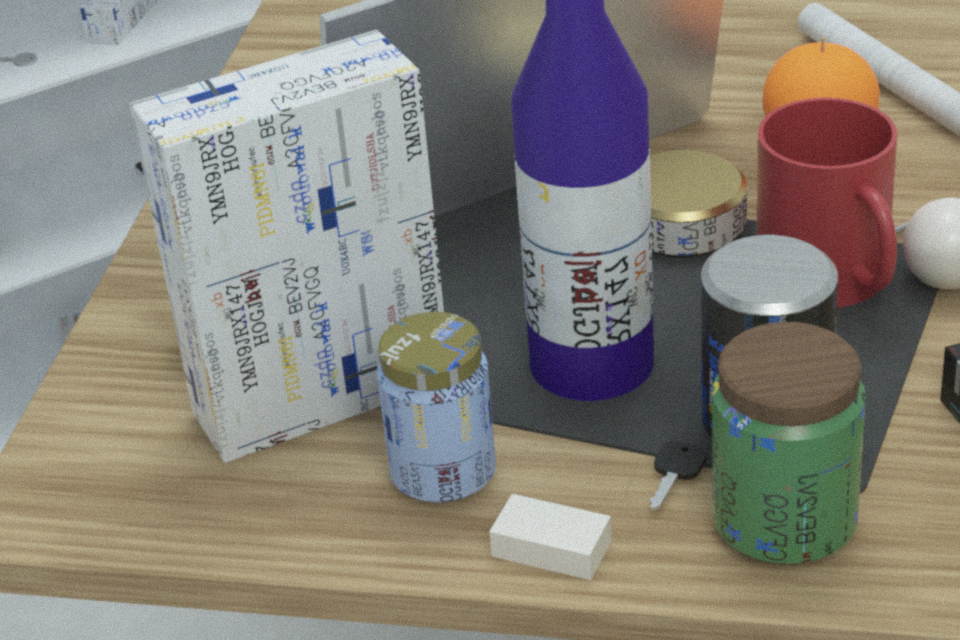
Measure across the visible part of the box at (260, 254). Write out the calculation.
Physical size ≈ 15.5 cm
Opposite edges: (164, 274), (433, 219)
Apparent size = √((433 − 164)² + (274 − 219)²) = 275 px
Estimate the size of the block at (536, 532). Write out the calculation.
Physical size ≈ 6.1 cm
Opposite edges: (495, 522), (606, 549)
Apparent size = √((606 − 495)² + (549 − 522)²) = 114 px
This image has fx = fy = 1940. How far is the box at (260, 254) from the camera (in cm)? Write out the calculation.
Distance from the camera = focal length × physical size ÷ apparent size = 1940 × 15.5 ÷ 275 = 109.3 cm
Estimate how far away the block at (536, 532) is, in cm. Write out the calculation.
Distance from the camera = focal length × physical size ÷ apparent size = 1940 × 6.1 ÷ 114 = 103.8 cm
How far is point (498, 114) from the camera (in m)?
1.296
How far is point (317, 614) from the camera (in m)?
1.062
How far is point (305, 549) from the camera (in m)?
1.072
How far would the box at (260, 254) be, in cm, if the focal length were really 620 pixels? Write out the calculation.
Distance from the camera = focal length × physical size ÷ apparent size = 620 × 15.5 ÷ 275 = 34.9 cm
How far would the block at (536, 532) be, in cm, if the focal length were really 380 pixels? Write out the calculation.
Distance from the camera = focal length × physical size ÷ apparent size = 380 × 6.1 ÷ 114 = 20.3 cm
